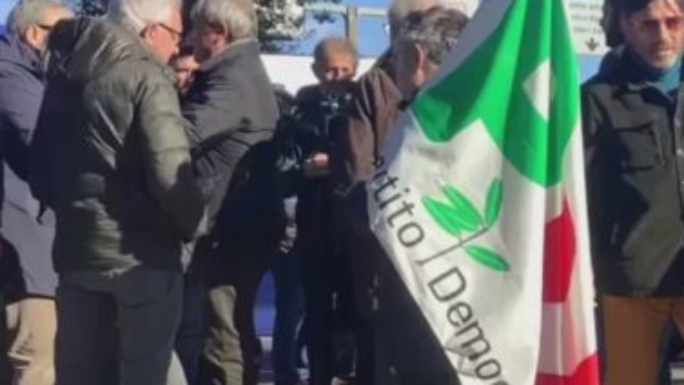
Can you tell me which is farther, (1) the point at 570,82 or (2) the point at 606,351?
(2) the point at 606,351

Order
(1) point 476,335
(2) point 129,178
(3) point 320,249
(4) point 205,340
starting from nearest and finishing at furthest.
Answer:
(1) point 476,335
(2) point 129,178
(4) point 205,340
(3) point 320,249

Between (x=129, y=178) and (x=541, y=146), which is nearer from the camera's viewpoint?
(x=541, y=146)

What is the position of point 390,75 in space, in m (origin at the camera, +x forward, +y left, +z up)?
(5.23, -0.19, 0.44)

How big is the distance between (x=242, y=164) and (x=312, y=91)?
1.48m

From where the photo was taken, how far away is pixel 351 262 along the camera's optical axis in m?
5.81

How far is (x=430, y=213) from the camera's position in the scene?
145 inches

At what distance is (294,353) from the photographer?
26.6 feet

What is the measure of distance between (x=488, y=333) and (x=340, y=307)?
120 inches

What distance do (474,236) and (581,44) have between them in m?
12.3

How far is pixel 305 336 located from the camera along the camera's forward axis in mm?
7290

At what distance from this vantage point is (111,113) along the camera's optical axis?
4570 millimetres

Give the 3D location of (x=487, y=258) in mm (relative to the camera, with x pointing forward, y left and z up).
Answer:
(3661, -386, -176)

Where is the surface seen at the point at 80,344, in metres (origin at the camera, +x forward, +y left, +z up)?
(4.67, 0.86, -0.50)

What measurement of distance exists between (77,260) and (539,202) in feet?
5.60

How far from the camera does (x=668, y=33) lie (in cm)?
457

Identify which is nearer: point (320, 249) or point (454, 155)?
point (454, 155)

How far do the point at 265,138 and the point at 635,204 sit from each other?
153cm

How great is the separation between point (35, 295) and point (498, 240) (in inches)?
89.6

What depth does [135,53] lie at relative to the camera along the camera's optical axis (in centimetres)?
464

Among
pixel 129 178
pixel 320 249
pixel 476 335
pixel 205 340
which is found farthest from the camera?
pixel 320 249

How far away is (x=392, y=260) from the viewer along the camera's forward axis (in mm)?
3674

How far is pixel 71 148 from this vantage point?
15.3ft
